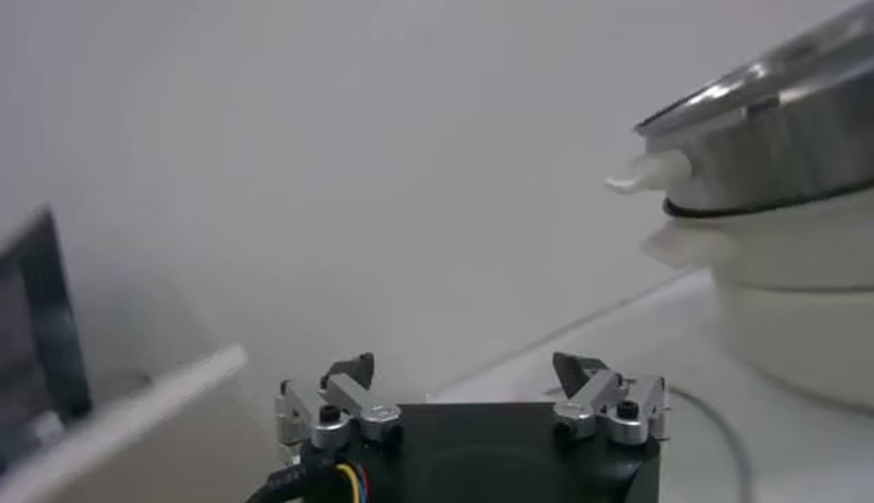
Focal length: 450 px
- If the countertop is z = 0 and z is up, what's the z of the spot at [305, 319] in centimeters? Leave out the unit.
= 17.8
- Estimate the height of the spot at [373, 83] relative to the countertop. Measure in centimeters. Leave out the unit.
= 41.8
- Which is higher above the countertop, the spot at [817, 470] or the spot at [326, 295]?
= spot at [326, 295]
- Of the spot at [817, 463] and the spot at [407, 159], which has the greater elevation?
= spot at [407, 159]
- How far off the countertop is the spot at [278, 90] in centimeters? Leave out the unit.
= 47.3
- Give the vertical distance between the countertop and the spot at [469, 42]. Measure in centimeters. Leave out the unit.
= 40.5
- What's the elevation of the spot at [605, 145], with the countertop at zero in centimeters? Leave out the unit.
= 20.6
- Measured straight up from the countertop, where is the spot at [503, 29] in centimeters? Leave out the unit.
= 39.9
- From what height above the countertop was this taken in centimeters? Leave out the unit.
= 24.2
